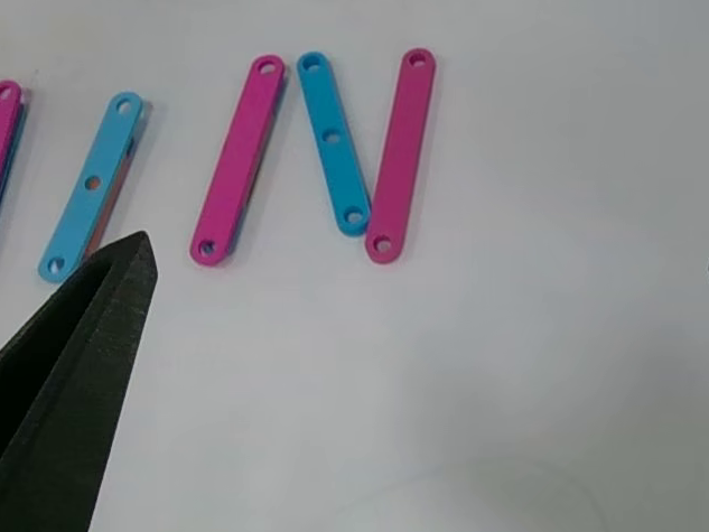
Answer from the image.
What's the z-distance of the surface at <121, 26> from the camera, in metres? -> 0.461m
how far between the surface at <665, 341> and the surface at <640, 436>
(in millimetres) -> 44mm
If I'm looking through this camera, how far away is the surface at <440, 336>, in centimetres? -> 33.5cm
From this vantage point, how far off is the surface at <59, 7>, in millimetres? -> 478mm
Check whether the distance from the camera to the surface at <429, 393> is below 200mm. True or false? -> false
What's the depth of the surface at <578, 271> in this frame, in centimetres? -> 33.5cm
